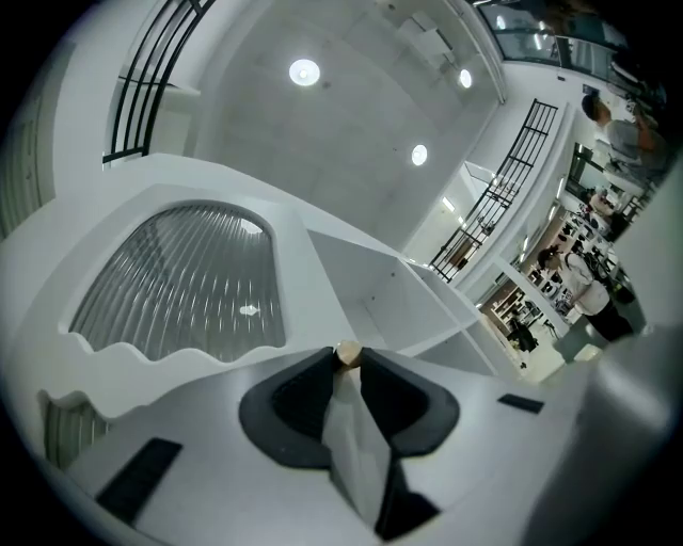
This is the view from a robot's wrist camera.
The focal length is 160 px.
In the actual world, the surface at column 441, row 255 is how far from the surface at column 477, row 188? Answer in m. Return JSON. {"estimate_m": 3.87}
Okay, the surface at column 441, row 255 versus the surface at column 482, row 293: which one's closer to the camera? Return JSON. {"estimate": "surface at column 441, row 255"}
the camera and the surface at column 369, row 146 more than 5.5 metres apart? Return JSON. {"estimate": false}
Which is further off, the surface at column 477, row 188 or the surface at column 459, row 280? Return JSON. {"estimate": "surface at column 477, row 188"}
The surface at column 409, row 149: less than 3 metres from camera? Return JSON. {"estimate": false}
